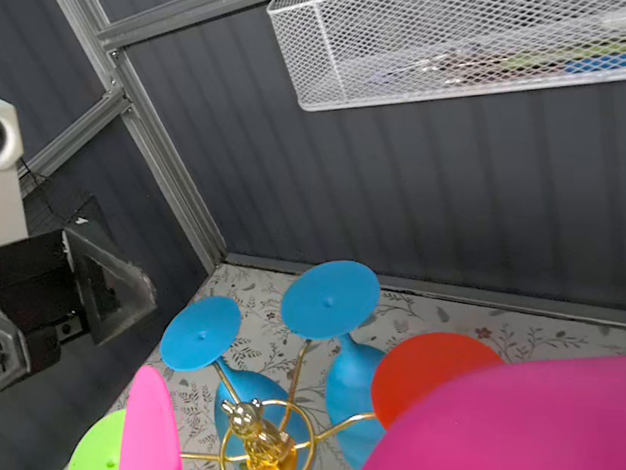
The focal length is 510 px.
[request] Camera-to-pixel (x=6, y=150) range in cm? A rough figure will do.
[reply] 23 centimeters
[request] Work out how far the white basket at (x=585, y=13) is from the camera's viewpoint. (Unit: cm) A rough figure will do.
[reply] 44 centimeters
[request] Q: distance between pixel (x=354, y=69) and pixel (x=615, y=153) in cm? A rough figure will do.
[reply] 28 centimeters
